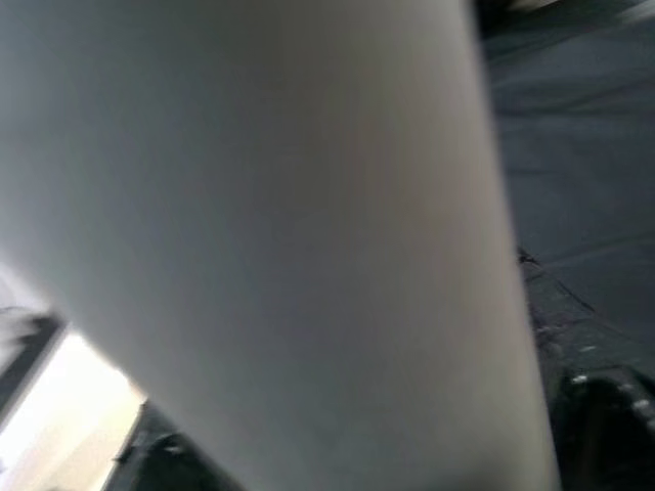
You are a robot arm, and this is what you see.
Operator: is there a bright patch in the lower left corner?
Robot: Yes, the lower left corner has a very bright patch.
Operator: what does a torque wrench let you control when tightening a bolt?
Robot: the tightening torque applied
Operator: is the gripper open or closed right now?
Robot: Can't tell, no gripper fingers are clearly visible in this frame.
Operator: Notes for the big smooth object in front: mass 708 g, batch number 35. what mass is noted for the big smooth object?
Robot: The noted mass is 708 g.
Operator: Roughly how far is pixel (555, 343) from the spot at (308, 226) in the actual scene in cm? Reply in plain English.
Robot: Somewhere around 4.4 centimeters.
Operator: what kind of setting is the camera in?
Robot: Can't really tell, since a blurry smooth grey surface blocks most of the view.
